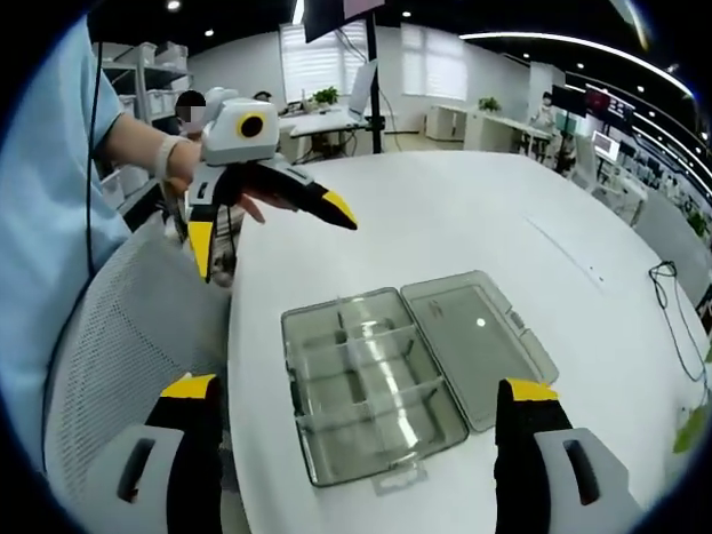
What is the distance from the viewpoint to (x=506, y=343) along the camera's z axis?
196 mm

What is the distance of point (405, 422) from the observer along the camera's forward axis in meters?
0.173

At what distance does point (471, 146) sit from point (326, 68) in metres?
2.974

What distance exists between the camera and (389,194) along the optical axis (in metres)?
0.496

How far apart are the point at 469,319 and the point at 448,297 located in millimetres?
34

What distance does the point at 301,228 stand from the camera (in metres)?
0.415

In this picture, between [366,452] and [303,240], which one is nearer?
[366,452]

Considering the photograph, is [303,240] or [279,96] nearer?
[303,240]

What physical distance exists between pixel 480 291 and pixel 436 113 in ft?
15.238

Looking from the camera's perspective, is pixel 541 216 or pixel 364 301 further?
pixel 541 216

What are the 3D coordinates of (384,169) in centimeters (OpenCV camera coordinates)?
(7.7, -26.7, 62.2)

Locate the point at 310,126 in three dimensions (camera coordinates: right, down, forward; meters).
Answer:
(-0.166, -0.509, 0.758)

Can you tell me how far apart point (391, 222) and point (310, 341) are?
0.253 metres

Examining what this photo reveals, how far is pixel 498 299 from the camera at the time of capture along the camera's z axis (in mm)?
233

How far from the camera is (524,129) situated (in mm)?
2258

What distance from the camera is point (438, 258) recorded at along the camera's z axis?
13.05 inches

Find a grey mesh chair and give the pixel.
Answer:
(143, 326)

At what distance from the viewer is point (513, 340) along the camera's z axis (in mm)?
198
